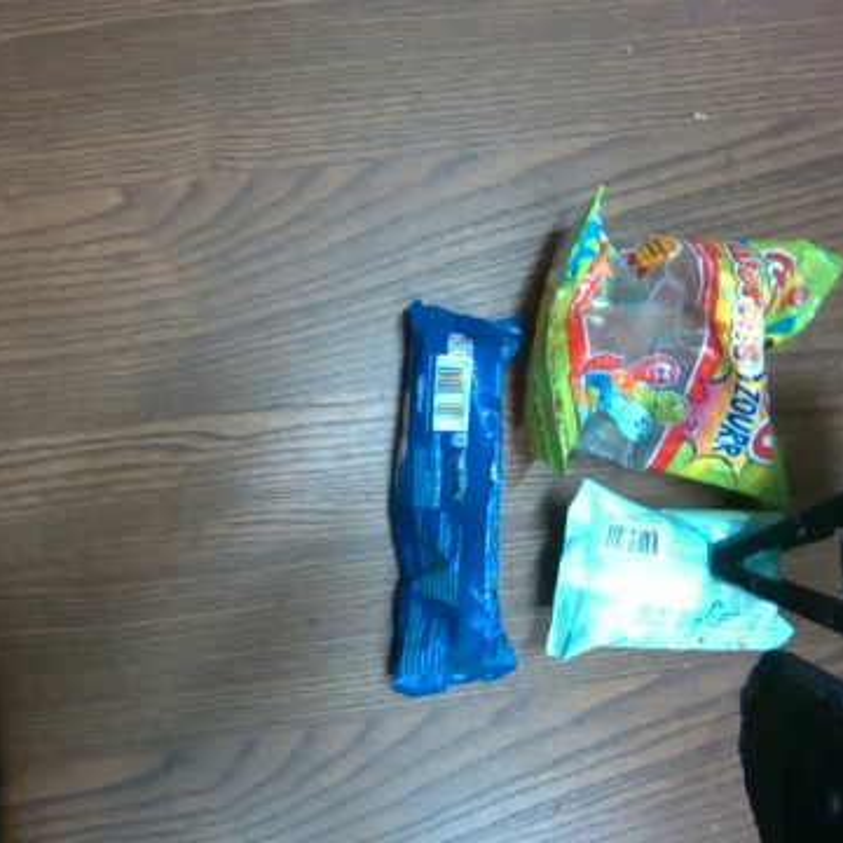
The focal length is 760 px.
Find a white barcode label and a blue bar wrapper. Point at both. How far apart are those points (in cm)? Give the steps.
White barcode label: at (450, 366), depth ≈ 36.3 cm
Blue bar wrapper: at (450, 652), depth ≈ 35.5 cm
Difference in the image plane ≈ 13.4 cm
Depth difference = 36.3 - 35.5 = 0.8 cm
Straight-line distance = sqrt(difference in the image plane^2 + depth difference^2) = sqrt(13.4^2 + 0.8^2) = 13.4 cm
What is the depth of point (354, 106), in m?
0.398
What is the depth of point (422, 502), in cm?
36.2
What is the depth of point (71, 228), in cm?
38.6
